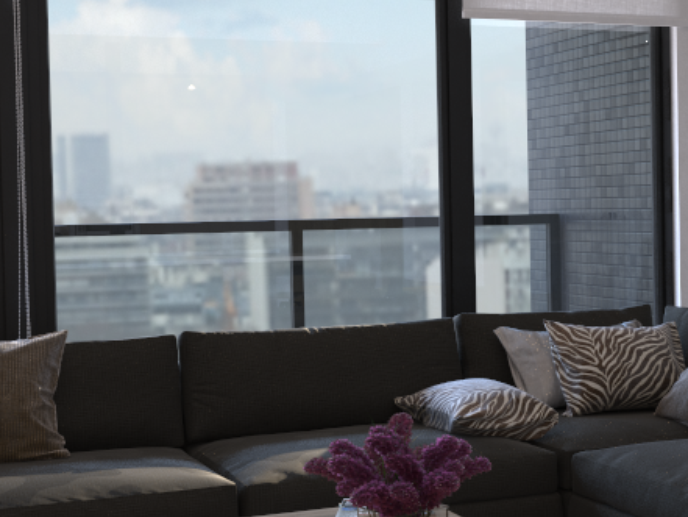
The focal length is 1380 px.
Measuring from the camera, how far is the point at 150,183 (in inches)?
196

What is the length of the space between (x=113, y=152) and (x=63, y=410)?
3.43 feet

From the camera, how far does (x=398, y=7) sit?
17.2 ft

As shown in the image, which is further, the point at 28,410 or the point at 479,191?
the point at 479,191

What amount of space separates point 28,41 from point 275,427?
5.11ft

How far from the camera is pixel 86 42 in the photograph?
16.1 ft

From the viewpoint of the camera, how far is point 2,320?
15.8 ft

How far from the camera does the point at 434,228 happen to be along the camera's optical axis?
533 centimetres

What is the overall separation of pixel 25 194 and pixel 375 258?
4.23ft

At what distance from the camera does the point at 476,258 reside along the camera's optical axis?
5.39 m

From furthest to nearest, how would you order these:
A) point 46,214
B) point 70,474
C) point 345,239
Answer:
point 345,239 > point 46,214 > point 70,474

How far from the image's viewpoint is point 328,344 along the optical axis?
461cm

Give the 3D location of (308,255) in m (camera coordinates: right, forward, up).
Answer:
(-0.13, 5.17, 0.01)

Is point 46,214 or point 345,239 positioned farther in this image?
point 345,239

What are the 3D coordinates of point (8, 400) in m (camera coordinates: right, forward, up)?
(-0.95, 4.08, -0.41)

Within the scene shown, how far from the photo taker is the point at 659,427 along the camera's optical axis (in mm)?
4285

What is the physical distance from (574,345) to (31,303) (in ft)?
6.03

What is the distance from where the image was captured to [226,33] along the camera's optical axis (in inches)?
199

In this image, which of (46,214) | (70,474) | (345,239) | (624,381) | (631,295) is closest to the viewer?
(70,474)

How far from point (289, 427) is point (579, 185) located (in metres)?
1.74

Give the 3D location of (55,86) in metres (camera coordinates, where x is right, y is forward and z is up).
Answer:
(-0.98, 4.87, 0.59)

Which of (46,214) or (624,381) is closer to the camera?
(624,381)

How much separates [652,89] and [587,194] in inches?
20.8
